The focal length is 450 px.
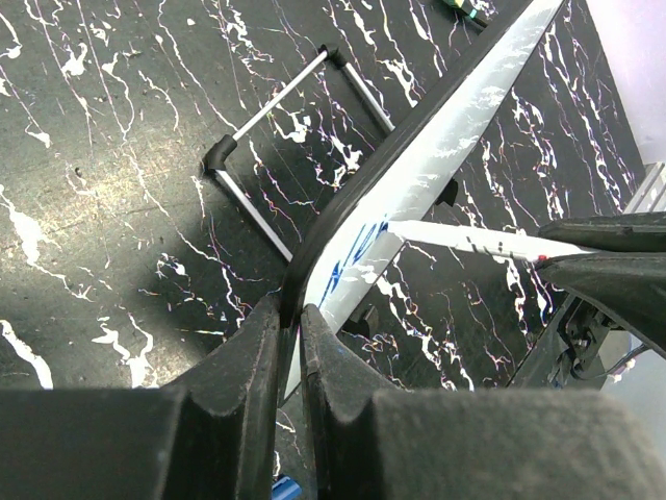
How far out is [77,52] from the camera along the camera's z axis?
0.803ft

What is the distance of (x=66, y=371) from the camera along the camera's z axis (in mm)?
229

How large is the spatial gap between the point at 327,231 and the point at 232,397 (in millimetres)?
50

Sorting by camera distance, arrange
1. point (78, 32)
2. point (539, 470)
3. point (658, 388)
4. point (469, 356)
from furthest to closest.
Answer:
point (658, 388) → point (469, 356) → point (78, 32) → point (539, 470)

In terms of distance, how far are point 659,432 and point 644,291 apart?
25.00 inches

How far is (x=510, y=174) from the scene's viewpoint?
1.614 ft

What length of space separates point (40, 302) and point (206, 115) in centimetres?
15.1

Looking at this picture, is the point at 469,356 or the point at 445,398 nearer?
the point at 445,398

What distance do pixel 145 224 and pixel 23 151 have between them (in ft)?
0.24

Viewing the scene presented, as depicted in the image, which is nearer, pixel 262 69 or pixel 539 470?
pixel 539 470

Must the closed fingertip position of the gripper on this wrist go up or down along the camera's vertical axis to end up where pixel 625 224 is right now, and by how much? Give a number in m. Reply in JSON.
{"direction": "up", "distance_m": 0.029}

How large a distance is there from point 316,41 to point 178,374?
26.5 centimetres

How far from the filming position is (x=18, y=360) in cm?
21.6

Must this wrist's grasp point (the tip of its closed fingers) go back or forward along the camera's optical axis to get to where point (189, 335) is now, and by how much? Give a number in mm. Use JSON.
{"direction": "forward", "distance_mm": 123}

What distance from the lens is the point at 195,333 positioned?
0.27m

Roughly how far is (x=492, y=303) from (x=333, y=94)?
0.26 metres

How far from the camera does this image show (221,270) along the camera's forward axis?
0.944 ft

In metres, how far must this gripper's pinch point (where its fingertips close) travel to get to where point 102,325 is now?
0.15

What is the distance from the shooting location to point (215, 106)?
0.29m

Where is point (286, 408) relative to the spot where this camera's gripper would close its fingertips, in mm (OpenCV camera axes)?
(-18, 91, 160)

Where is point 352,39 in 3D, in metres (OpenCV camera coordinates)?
(0.015, -0.173, 0.372)

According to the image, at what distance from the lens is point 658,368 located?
0.67 m

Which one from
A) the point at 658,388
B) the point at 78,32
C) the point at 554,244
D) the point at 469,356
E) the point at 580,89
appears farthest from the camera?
the point at 658,388

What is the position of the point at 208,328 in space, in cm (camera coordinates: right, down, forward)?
(-7.9, 5.0, 27.9)

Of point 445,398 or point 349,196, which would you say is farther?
point 349,196

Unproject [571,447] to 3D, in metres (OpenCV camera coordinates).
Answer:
(0.017, 0.014, 0.032)

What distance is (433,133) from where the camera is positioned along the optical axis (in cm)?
14.5
